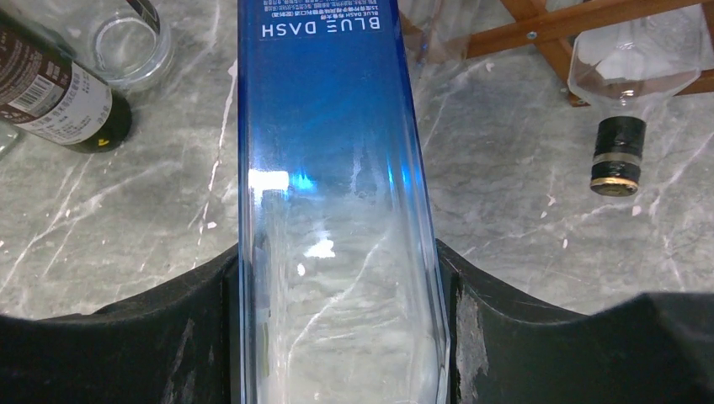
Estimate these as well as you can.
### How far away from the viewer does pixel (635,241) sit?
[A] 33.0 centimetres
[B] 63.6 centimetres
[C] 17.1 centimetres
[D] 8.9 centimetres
[A]

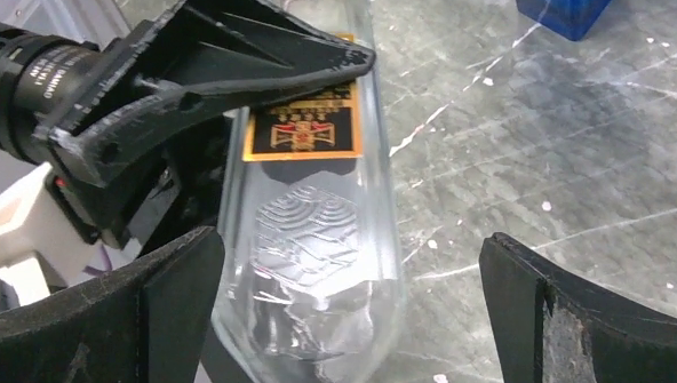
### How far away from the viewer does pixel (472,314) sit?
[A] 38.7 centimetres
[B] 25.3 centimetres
[A]

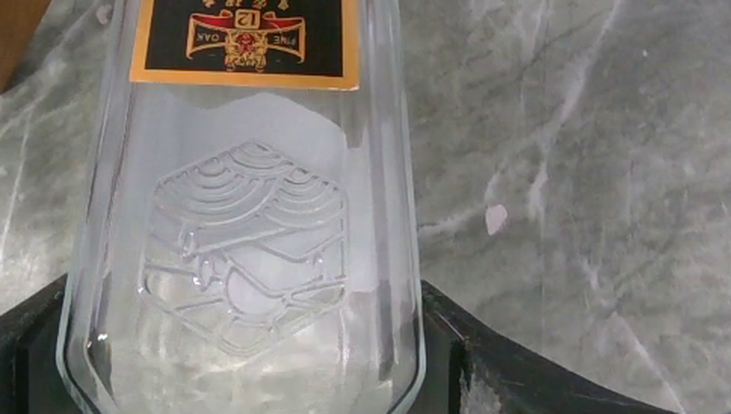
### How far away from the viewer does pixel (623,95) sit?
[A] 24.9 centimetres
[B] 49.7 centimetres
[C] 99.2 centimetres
[A]

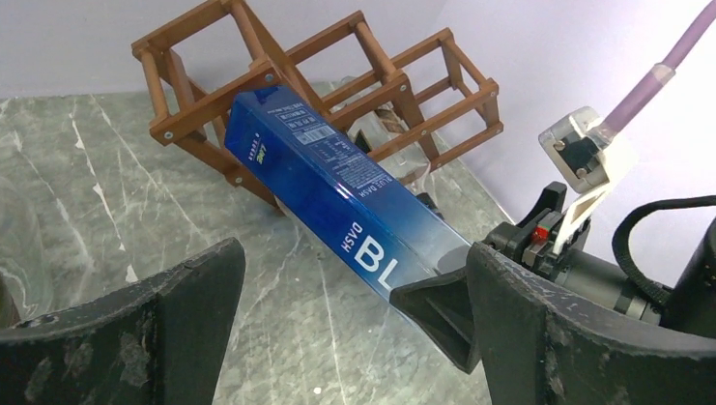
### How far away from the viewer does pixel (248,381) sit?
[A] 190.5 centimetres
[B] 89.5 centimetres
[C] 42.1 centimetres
[C]

